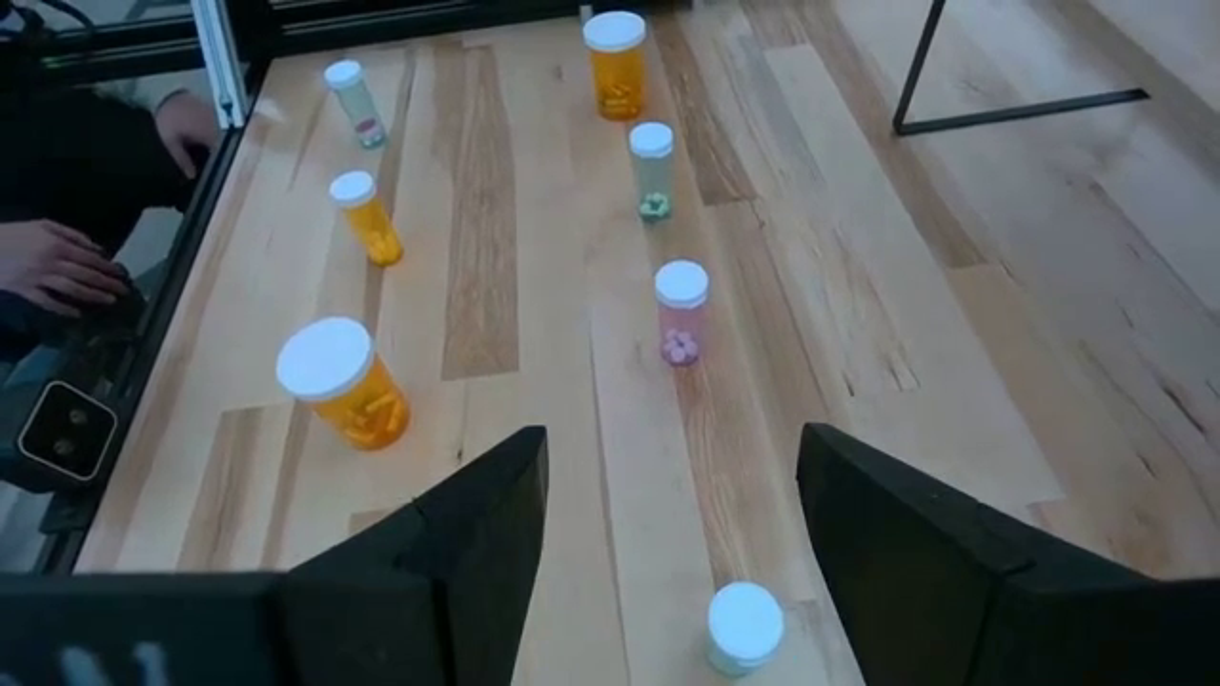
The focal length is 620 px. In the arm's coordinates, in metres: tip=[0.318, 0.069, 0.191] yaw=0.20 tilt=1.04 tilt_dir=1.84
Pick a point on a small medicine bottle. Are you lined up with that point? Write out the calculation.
Small medicine bottle: at (332, 374)
Spot straight below the gripper: (699, 680)
Offset right in the picture ~ -0.161 m
Offset up in the picture ~ 0.118 m
Picture right, in the arm's axes = (cos(yaw), sin(yaw)) = (cos(0.20), sin(0.20)) = (0.980, 0.199)
Picture up, in the arm's axes = (-sin(yaw), cos(yaw)) = (-0.199, 0.980)
Move = offset right * picture right + offset up * picture up = -0.161 * (0.980, 0.199) + 0.118 * (-0.199, 0.980) = (-0.181, 0.084) m
Goal = tip + move = (0.318, 0.069) + (-0.181, 0.084) = (0.137, 0.153) m
Distance to move = sqrt((-0.181)**2 + 0.084**2) = 0.200 m
Lined up (within 0.02 m)? 0.200 >= 0.02, so no
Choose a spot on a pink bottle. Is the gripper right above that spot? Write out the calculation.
Pink bottle: at (683, 284)
Spot straight below the gripper: (699, 680)
Offset right in the picture ~ 0.007 m (measured in the arm's xy plane; from this camera angle, the point appears left of the landing spot)
Offset up in the picture ~ 0.165 m
Picture right, in the arm's axes = (cos(yaw), sin(yaw)) = (cos(0.20), sin(0.20)) = (0.980, 0.199)
Picture up, in the arm's axes = (-sin(yaw), cos(yaw)) = (-0.199, 0.980)
Move = offset right * picture right + offset up * picture up = 0.007 * (0.980, 0.199) + 0.165 * (-0.199, 0.980) = (-0.026, 0.163) m
Goal = tip + move = (0.318, 0.069) + (-0.026, 0.163) = (0.292, 0.232) m
Distance to move = sqrt((-0.026)**2 + 0.163**2) = 0.165 m
Lined up (within 0.02 m)? 0.165 >= 0.02, so no
